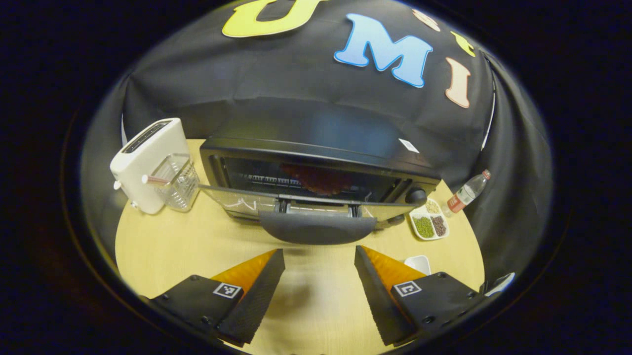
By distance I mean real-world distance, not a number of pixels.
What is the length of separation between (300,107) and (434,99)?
0.532 m

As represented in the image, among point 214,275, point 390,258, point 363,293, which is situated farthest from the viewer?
point 363,293

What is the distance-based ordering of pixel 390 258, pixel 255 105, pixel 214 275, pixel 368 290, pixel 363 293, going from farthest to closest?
pixel 255 105 > pixel 363 293 > pixel 214 275 > pixel 390 258 > pixel 368 290

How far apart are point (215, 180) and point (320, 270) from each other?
9.25 inches

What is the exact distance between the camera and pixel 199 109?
1.219 feet

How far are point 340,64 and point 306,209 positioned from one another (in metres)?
0.480

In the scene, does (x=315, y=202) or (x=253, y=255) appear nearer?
(x=315, y=202)

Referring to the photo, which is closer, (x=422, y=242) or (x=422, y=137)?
(x=422, y=242)

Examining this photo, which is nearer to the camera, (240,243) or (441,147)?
(240,243)

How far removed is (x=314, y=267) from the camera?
234mm

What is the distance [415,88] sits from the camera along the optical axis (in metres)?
0.387

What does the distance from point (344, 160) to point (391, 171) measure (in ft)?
0.211

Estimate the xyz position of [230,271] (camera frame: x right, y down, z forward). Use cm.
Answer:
(-6.5, 7.9, 8.8)

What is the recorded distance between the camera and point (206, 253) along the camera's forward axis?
20.2 centimetres

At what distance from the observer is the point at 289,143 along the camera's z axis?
169 mm

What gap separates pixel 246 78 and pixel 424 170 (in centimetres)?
51.7

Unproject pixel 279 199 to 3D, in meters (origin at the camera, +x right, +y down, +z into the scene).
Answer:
(-0.031, 0.018, 0.129)

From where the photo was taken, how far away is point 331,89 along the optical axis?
411mm

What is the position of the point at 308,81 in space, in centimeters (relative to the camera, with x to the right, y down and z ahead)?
(-2.4, -33.7, 38.6)

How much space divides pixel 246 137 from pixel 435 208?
0.533 meters

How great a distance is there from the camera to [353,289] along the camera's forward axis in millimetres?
209

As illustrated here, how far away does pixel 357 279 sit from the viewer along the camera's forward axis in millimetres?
225

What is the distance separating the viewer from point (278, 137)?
177 mm
